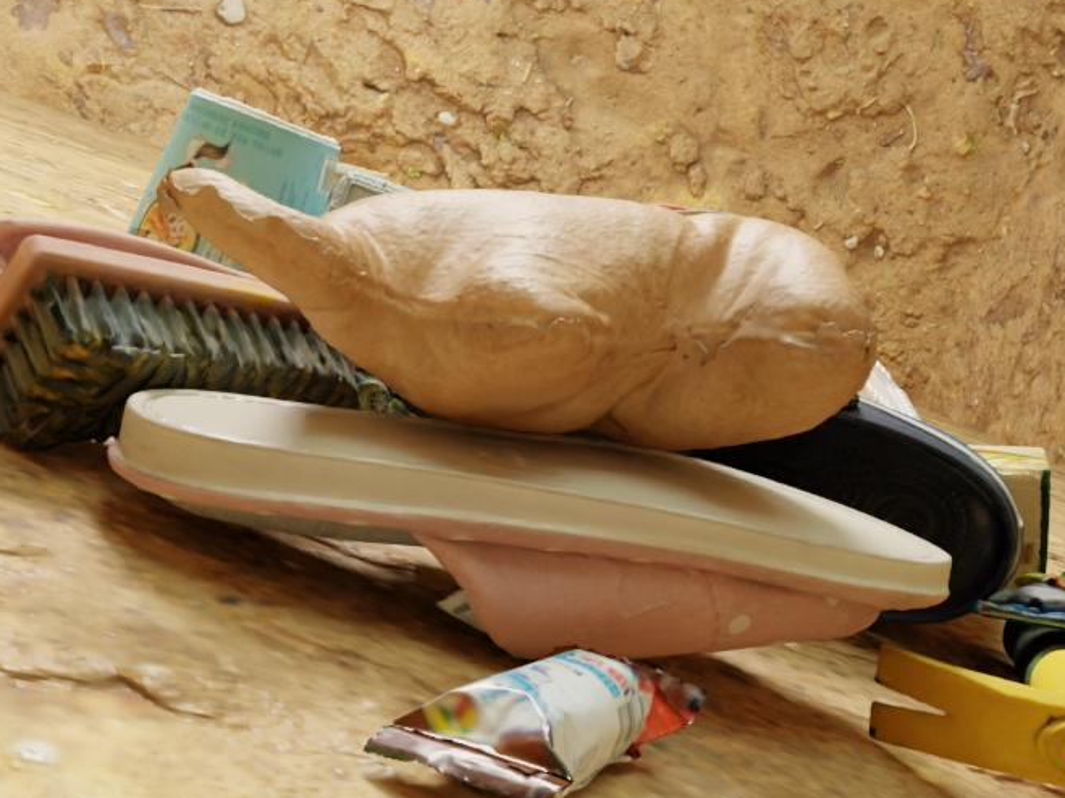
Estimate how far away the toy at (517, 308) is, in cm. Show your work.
Opposite edges: (199, 231), (872, 318)
Actual span: about 21.0 cm
Span in the image = sqrt((872 - 199)^2 + (318 - 231)^2) = 679 px
Focal length: about 1480 px
Depth = focal length * actual span / span in the image = 1480 * 21.0 / 679 = 45.8 cm
